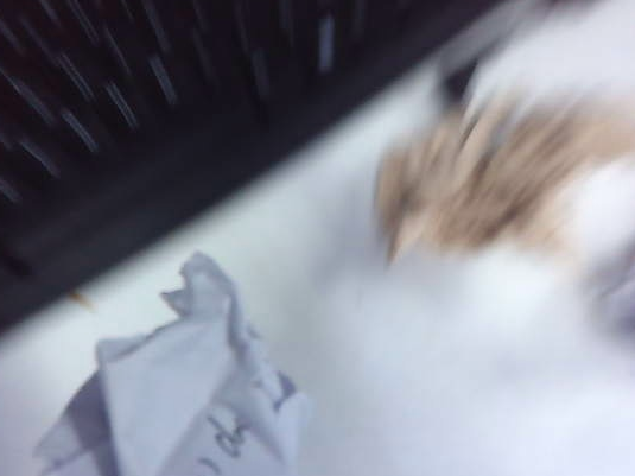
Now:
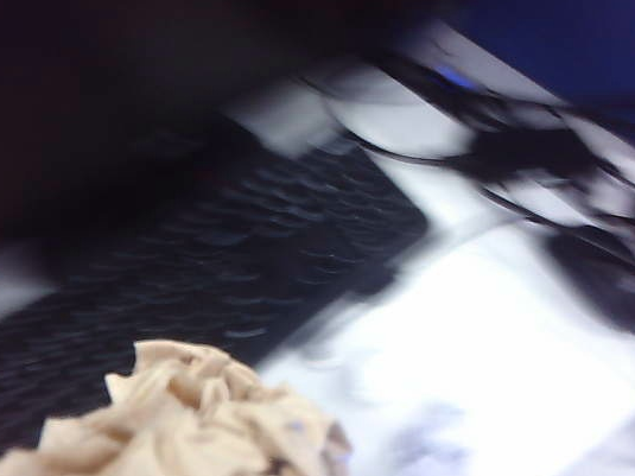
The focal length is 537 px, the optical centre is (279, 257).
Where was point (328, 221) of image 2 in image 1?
out of view
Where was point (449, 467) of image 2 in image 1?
out of view
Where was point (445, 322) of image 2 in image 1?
out of view
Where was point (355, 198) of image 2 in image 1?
out of view
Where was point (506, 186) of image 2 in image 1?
out of view
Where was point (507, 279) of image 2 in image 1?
out of view
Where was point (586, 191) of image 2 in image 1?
out of view
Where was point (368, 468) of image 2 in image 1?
[534, 324]
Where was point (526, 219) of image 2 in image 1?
out of view
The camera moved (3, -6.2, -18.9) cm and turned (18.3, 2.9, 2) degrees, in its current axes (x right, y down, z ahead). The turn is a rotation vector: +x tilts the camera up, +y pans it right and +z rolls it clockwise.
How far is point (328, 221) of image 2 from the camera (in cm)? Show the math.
Same point in image 1: out of view, so can't triangulate
Depth by eye ≈ 47.8 cm
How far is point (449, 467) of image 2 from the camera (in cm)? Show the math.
Same point in image 1: out of view, so can't triangulate
Depth by eye ≈ 39.5 cm
